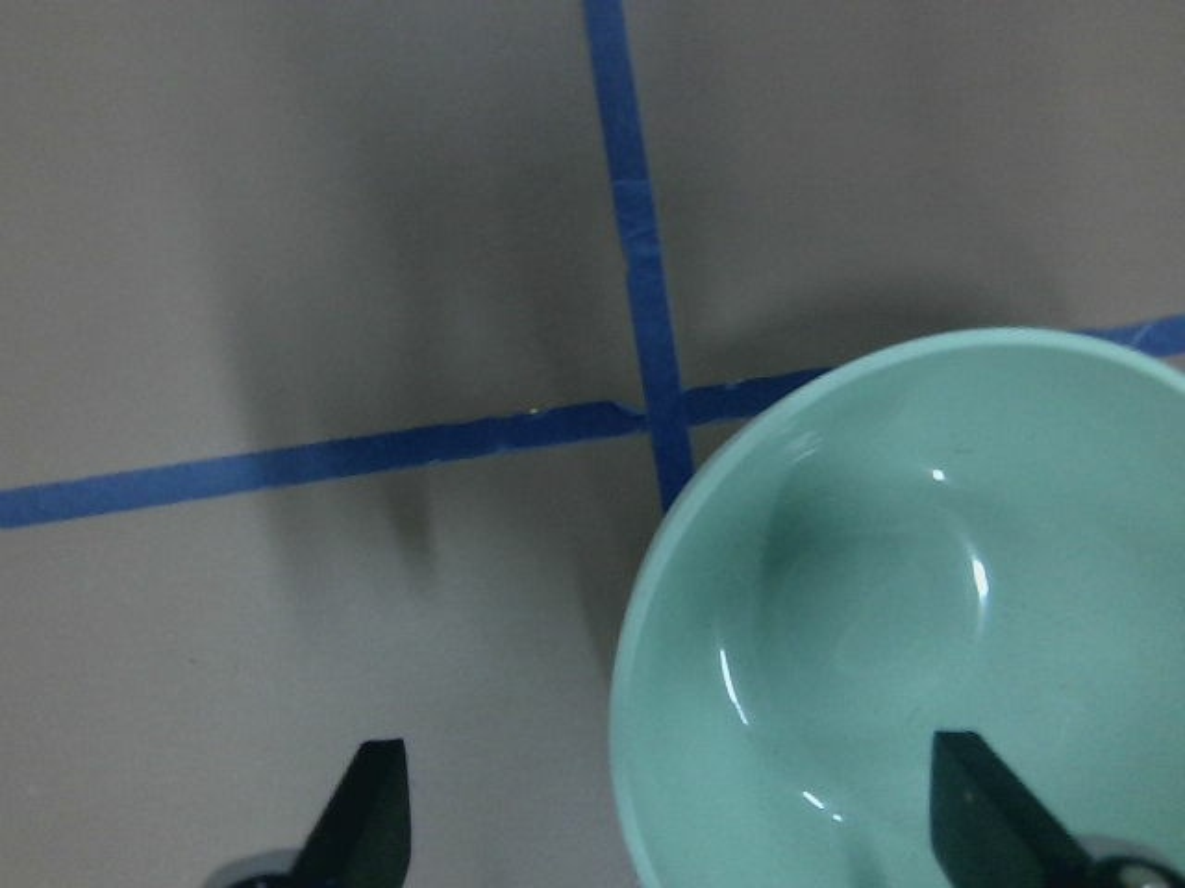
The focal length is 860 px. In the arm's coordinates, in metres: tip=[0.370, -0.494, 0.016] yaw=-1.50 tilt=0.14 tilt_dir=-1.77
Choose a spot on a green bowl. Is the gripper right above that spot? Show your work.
Green bowl: at (935, 544)
Where the gripper would land: (631, 675)
Gap right in the image ≈ 0.068 m
Gap up in the image ≈ 0.028 m
Image right, in the arm's axes = (cos(yaw), sin(yaw)) = (cos(-1.50), sin(-1.50)) = (0.071, -0.997)
Image up, in the arm's axes = (-sin(yaw), cos(yaw)) = (0.997, 0.071)
Move = gap right × image right + gap up × image up = 0.068 × (0.071, -0.997) + 0.028 × (0.997, 0.071) = (0.033, -0.066) m
New position = tip + move = (0.370, -0.494) + (0.033, -0.066) = (0.403, -0.560) m
Distance to move = √(0.033² + (-0.066)²) = 0.074 m
Lined up (within 0.02 m)? 0.074 ≥ 0.02, so no
